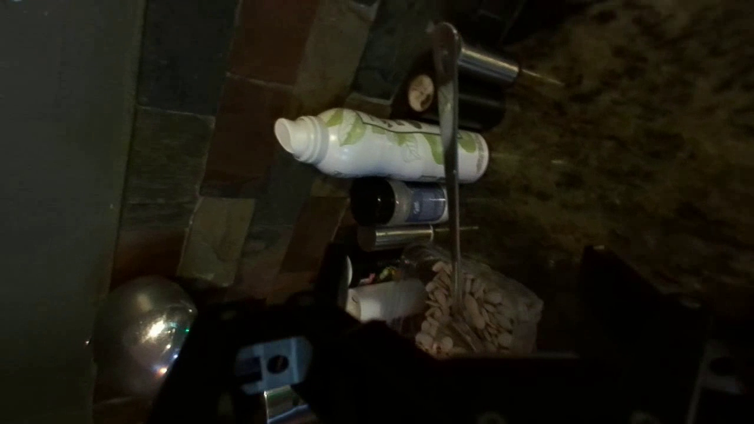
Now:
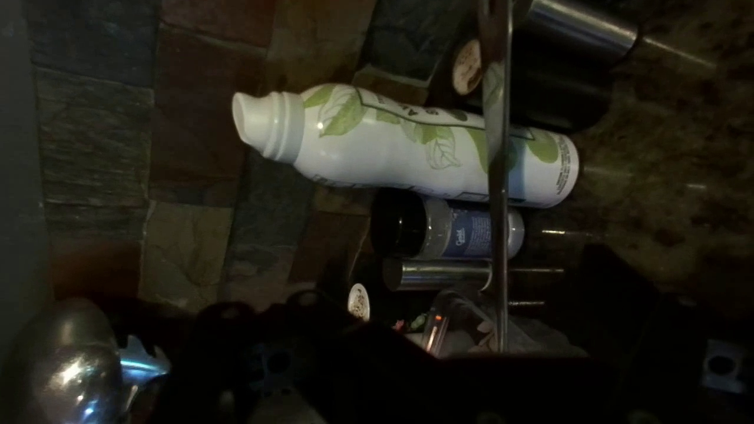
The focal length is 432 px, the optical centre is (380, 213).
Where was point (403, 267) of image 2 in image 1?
[376, 233]
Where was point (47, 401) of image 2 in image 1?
[139, 352]
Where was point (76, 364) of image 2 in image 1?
[161, 322]
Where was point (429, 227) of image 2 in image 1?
[396, 202]
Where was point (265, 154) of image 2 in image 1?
[301, 159]
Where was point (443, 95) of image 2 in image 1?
[399, 109]
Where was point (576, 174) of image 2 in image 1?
[487, 159]
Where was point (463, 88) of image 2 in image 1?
[417, 107]
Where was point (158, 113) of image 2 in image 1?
[216, 133]
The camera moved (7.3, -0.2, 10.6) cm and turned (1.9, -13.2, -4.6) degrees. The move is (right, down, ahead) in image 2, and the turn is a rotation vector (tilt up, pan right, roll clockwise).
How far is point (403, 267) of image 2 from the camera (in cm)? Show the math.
Match in image 1: (376, 233)
Lens distortion: small
With the camera's turn undone = (376, 233) rotated by (-1.9, 13.2, 4.6) degrees = (475, 252)
Parallax in x = 475 - 403 = 72 px
Pixels from centre = 475 - 380 = 95 px
Depth = (focal length * move right - pixels from centre * move ahead) / parallax = (432 * 7.3 - 95 * 10.6) / 72 = (3153.6 - 1007) / 72 = 2146.6 / 72 = 29.8 cm
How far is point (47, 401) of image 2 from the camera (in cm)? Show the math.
Match in image 1: (139, 352)
Lens distortion: small
With the camera's turn undone = (139, 352) rotated by (-1.9, 13.2, 4.6) degrees = (245, 340)
Parallax in x = 245 - 47 = 198 px
Pixels from centre = 245 - 380 = -135 px
Depth = (focal length * move right - pixels from centre * move ahead) / parallax = (432 * 7.3 - (-135) * 10.6) / 198 = (3153.6 - (-1431)) / 198 = 4584.6 / 198 = 23.2 cm
